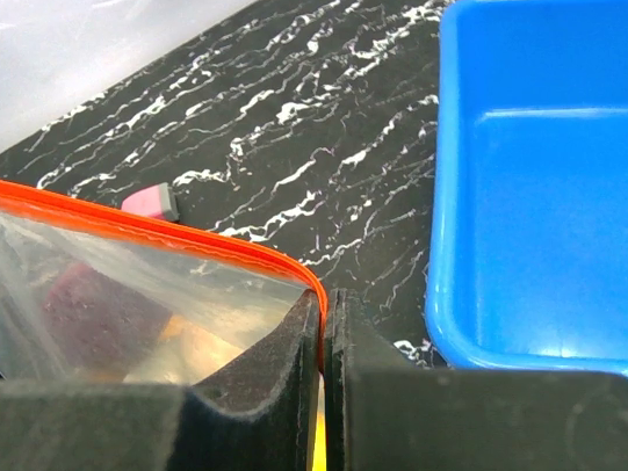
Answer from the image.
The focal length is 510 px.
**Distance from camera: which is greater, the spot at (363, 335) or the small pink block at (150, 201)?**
The small pink block at (150, 201)

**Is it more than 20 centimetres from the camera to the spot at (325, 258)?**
Yes

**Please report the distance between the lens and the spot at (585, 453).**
3.0 centimetres

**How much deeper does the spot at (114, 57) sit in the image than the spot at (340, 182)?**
20.4 centimetres

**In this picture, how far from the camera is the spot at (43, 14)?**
66.1 centimetres

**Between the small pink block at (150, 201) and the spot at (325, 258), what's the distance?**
19.8 centimetres

